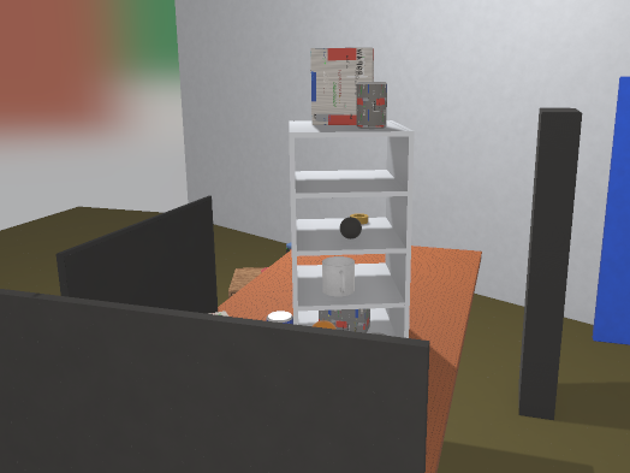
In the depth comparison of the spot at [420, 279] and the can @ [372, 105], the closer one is the can @ [372, 105].
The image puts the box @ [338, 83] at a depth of 1.50 m.
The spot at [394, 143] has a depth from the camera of 1.55 m.
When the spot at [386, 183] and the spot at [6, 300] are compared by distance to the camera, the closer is the spot at [6, 300].
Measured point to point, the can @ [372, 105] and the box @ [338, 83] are 0.15 m apart.
